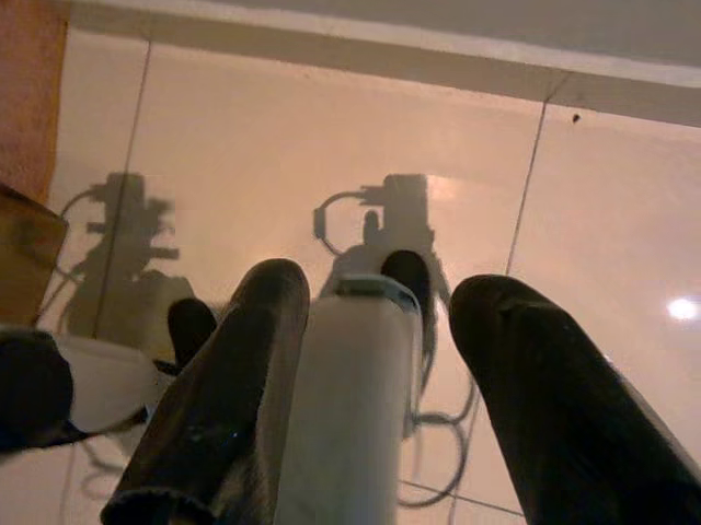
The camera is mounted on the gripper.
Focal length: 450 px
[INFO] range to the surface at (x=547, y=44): 460 millimeters
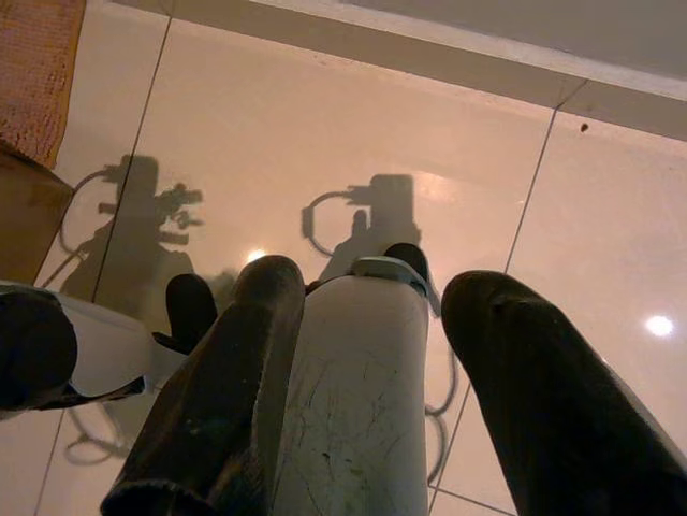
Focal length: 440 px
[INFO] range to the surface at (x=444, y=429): 599 millimeters
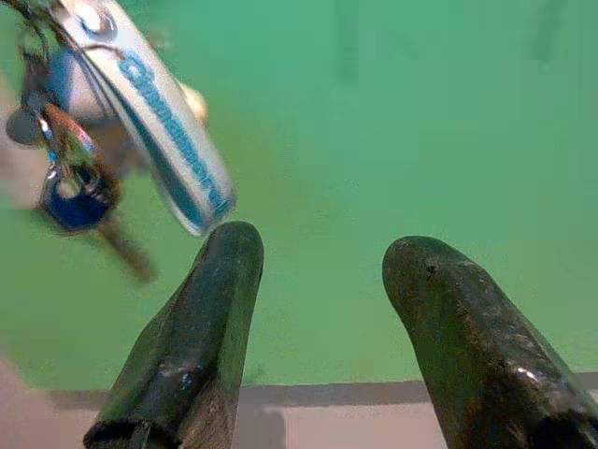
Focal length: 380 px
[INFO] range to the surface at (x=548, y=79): 192 millimeters
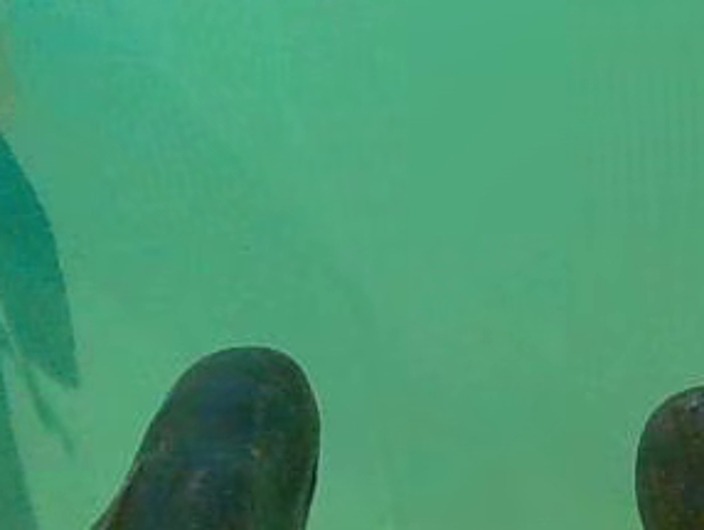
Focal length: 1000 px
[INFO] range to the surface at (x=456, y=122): 243 millimeters
